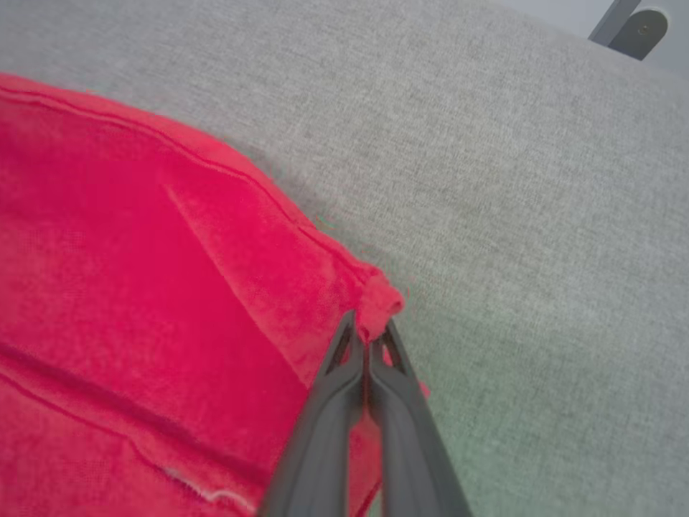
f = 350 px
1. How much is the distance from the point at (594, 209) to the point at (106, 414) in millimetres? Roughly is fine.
~219 mm
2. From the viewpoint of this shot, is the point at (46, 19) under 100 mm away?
No
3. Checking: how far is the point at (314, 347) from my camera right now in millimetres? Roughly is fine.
~129 mm
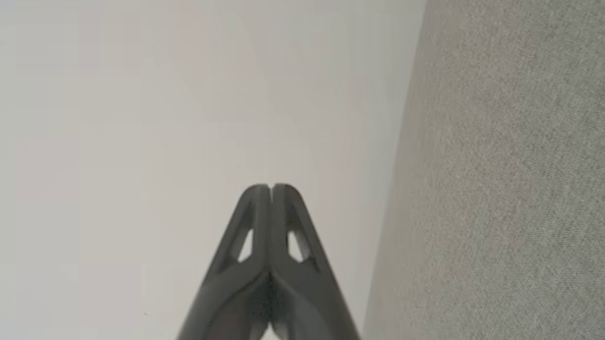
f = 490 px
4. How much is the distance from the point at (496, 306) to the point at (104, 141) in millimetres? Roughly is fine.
~505 mm
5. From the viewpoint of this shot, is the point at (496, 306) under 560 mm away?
Yes
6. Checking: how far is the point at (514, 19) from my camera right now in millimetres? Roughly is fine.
~235 mm
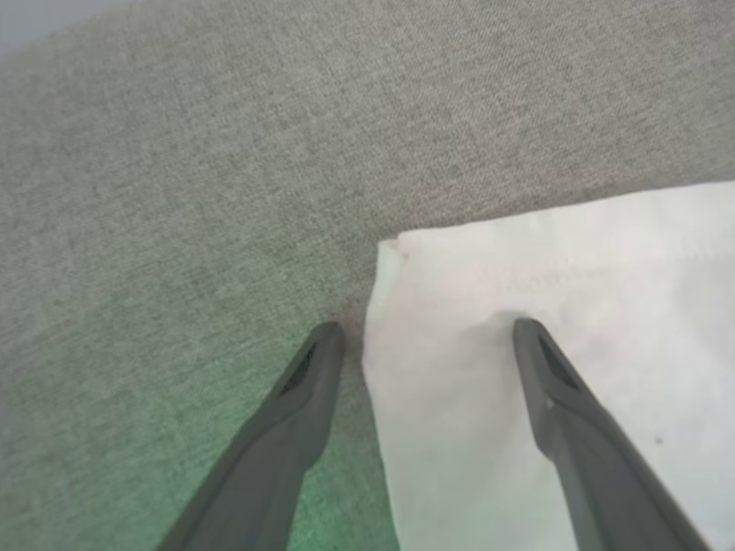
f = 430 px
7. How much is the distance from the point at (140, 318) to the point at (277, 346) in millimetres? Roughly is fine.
~38 mm
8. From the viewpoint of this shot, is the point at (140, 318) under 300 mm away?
Yes
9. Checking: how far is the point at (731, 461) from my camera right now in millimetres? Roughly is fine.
~93 mm
